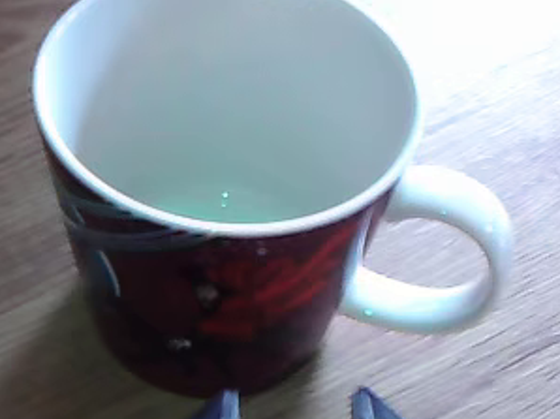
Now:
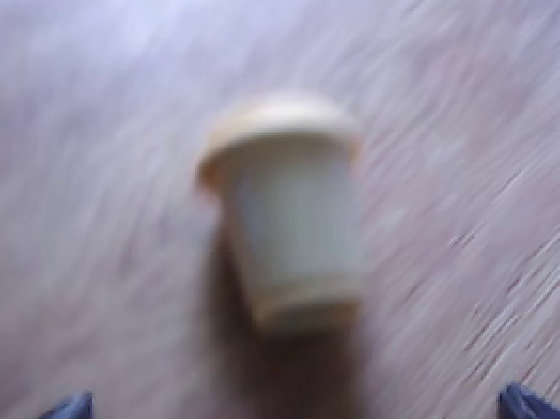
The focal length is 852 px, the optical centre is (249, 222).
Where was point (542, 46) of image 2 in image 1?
out of view
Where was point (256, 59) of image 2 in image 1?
out of view
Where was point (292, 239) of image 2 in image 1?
out of view
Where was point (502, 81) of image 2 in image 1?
out of view
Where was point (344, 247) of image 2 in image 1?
out of view
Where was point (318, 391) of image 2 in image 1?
out of view
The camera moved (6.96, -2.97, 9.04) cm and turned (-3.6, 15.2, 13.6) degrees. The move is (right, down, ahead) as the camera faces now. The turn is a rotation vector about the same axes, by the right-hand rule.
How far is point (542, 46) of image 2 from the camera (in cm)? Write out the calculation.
Same point in image 1: out of view, so can't triangulate
Depth ≈ 25.6 cm
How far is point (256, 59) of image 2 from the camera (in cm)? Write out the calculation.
Same point in image 1: out of view, so can't triangulate
Depth ≈ 23.5 cm
